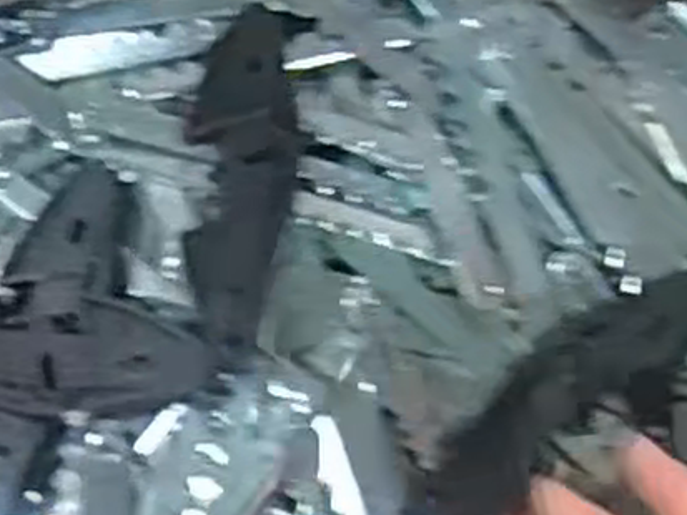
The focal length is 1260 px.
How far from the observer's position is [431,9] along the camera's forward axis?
468 millimetres

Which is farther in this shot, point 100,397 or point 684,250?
point 684,250

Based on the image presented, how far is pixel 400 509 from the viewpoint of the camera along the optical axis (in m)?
0.439

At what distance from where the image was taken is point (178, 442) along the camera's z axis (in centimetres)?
43.1

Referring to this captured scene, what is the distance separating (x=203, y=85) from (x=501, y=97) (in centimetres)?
10.8

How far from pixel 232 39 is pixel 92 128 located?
0.059 m

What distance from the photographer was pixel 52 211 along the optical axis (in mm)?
443

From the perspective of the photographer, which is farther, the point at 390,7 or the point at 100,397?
the point at 390,7

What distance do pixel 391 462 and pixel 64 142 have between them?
0.162 metres

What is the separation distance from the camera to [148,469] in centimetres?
42.7

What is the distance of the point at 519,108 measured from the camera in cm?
46.1

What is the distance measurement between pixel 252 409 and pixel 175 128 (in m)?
0.103

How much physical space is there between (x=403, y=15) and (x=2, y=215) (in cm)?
16.7

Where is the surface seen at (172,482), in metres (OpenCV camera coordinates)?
(-0.058, 0.075, 0.427)

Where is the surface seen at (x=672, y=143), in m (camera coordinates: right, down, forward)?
(0.120, -0.042, 0.465)

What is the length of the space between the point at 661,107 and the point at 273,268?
15.4cm

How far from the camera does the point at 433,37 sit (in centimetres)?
46.4

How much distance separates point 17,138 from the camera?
45.3 centimetres

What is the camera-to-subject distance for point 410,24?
46.8 cm

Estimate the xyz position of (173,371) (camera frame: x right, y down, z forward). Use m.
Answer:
(-0.056, 0.037, 0.414)

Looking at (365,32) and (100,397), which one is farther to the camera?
(365,32)
